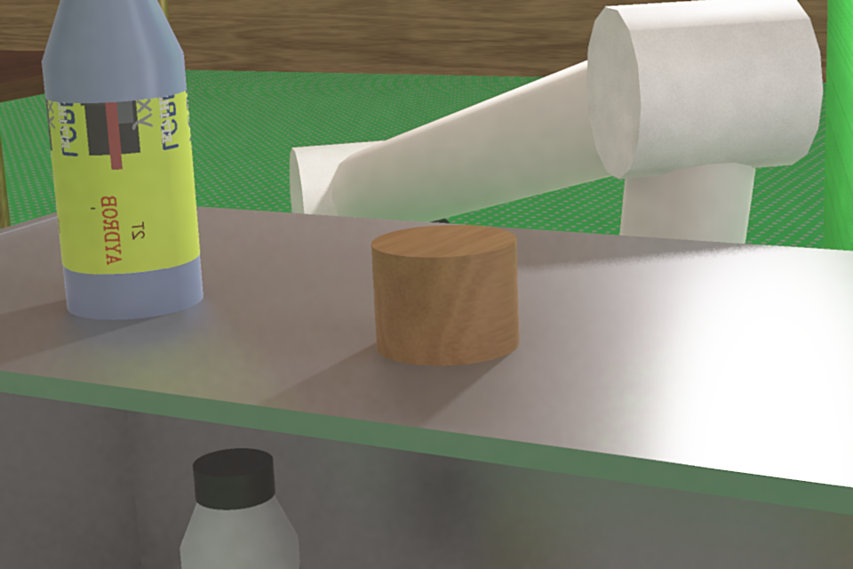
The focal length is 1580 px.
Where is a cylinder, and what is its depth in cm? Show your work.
Pixel: (445, 294)
Edge pixels: (374, 297), (517, 293)
Size in pixels = √((517 - 374)² + (297 - 293)²) = 143 px
Real size ≈ 4.1 cm
Distance from the camera = focal length × real size / size in pixels = 1580 × 4.1 / 143 = 45.3 cm
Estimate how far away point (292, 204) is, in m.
1.031
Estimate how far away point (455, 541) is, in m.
0.656
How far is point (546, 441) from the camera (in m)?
0.380
